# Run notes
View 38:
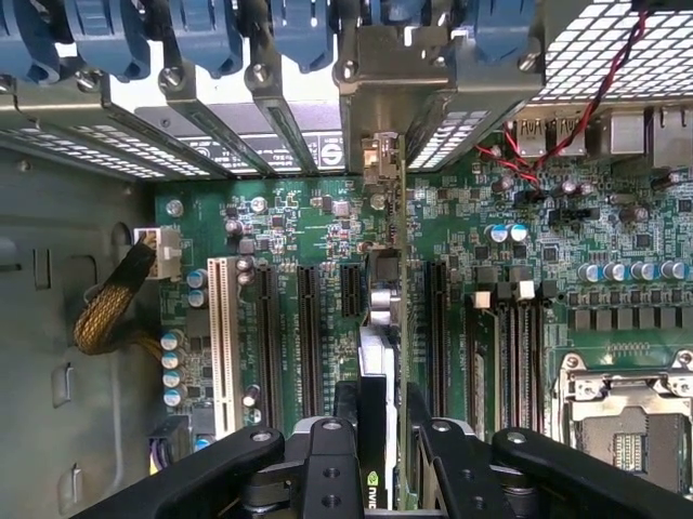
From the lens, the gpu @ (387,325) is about 5.9 in away.
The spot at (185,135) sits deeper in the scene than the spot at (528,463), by 1.4 in.
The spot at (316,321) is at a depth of 8.1 in.
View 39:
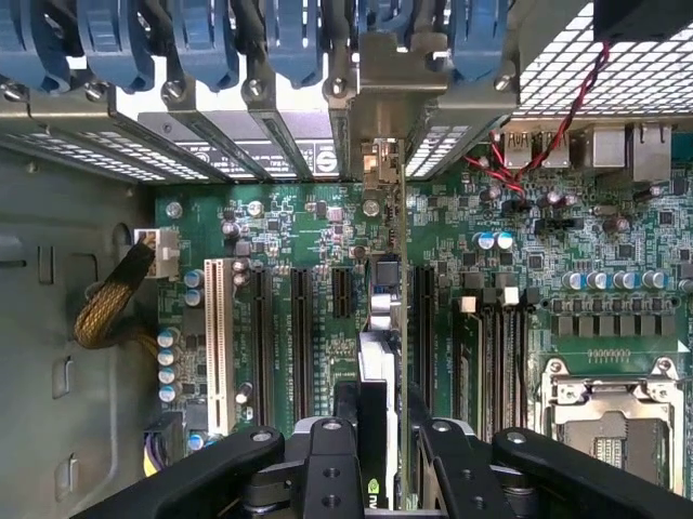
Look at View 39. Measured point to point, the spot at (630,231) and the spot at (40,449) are 10.7 in apart.
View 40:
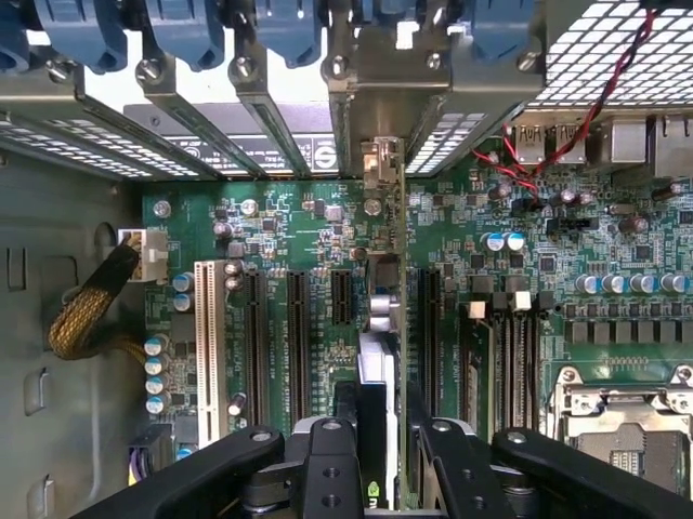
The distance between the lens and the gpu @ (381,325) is 6.2 in.
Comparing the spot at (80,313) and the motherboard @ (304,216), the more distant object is the motherboard @ (304,216).
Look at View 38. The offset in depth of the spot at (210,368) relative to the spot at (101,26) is 5.0 in.
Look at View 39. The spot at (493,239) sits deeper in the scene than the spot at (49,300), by 2.1 in.
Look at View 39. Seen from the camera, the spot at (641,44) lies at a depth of 4.5 in.
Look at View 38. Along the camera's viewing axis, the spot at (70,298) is 6.2 in out.
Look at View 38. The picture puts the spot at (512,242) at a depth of 8.1 in.
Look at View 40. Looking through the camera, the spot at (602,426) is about 7.9 in away.
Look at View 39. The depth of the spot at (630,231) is 8.4 in.
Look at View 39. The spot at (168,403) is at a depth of 8.5 in.
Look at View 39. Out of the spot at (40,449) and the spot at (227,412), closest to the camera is the spot at (40,449).
